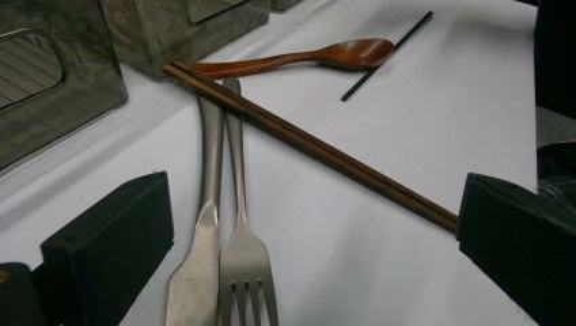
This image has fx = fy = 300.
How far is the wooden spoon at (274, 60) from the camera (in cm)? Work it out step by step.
Actual size: about 17.3 cm
Opposite edges: (189, 67), (391, 51)
Size in the image = sqrt((391 - 189)^2 + (67 - 51)^2) = 203 px
Distance = focal length * actual size / size in the image = 300 * 17.3 / 203 = 25.6 cm
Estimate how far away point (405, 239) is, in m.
0.159
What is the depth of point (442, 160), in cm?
20.3
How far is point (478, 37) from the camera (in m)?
0.348
